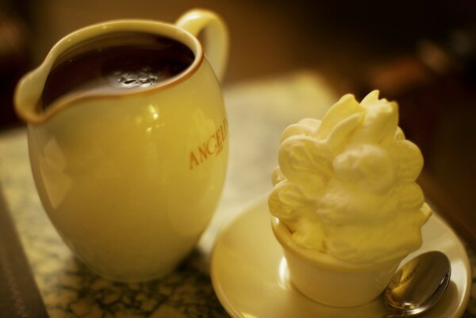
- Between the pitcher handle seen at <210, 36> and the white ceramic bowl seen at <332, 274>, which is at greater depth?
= pitcher handle
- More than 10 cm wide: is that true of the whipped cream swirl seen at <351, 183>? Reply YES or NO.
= NO
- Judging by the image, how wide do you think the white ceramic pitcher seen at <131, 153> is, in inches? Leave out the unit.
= 3.9
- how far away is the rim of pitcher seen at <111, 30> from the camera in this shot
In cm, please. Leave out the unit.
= 42.3
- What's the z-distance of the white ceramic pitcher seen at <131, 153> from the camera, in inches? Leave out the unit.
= 14.8
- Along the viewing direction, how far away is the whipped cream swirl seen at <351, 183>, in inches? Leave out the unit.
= 14.6
